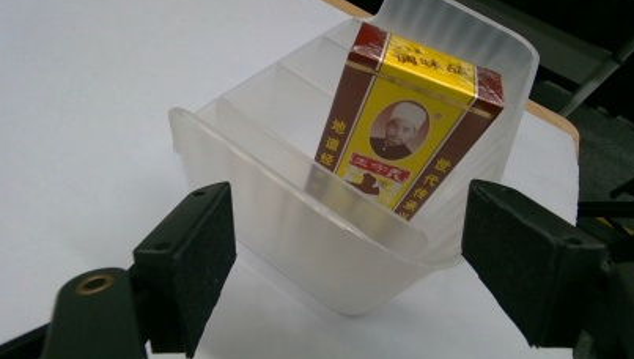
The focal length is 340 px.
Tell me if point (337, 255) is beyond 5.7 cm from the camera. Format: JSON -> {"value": true}
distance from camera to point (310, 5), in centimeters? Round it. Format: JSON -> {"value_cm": 40}
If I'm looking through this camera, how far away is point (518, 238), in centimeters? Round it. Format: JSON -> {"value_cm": 7}
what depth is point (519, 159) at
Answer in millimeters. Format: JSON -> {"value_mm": 320}
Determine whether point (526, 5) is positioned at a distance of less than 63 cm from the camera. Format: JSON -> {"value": false}
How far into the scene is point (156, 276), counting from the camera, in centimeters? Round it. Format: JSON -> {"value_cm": 6}
